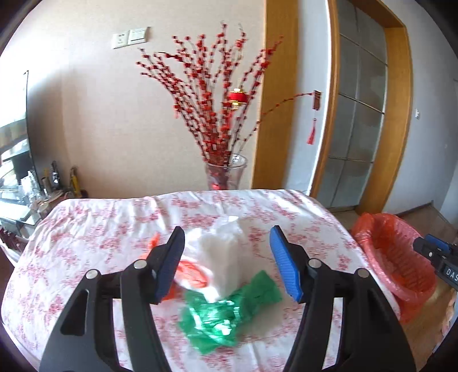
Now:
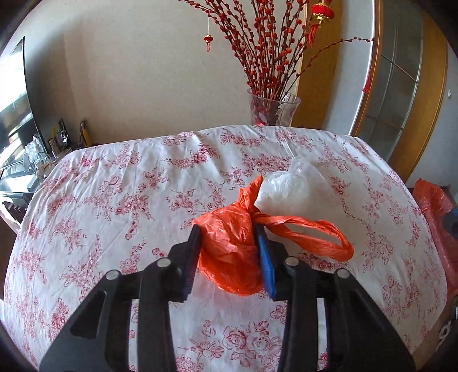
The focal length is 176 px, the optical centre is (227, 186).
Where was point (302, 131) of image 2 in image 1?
[235, 193]
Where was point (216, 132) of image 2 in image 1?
[168, 197]
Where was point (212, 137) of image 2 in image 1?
[165, 201]
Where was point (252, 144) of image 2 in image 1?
[192, 206]
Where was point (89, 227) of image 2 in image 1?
[82, 255]
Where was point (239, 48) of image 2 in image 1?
[192, 124]
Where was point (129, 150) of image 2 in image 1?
[110, 207]
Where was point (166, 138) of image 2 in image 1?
[135, 200]
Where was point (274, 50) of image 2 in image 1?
[217, 125]
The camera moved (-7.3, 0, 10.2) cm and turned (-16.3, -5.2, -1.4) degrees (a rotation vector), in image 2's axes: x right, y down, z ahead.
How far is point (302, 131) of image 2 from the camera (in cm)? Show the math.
Same point in image 1: (235, 193)
Lens distortion: too large to triangulate
Estimated depth ≈ 27.0 cm
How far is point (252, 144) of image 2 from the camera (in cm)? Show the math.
Same point in image 1: (192, 206)
Lens distortion: small
Corrected for the turn = (192, 206) rotated by (16.3, 5.2, 1.4) degrees = (208, 155)
Parallax in x = 208 − 252 = -44 px
Pixels from centre = 208 − 227 = -19 px
Depth = (focal length × move right − pixels from centre × move ahead) / parallax = (176 × (-7.3) − (-19) × 10.2) / (-44) = (-1284.8 − (-193.8)) / (-44) = -1091 / (-44) = 24.8 cm
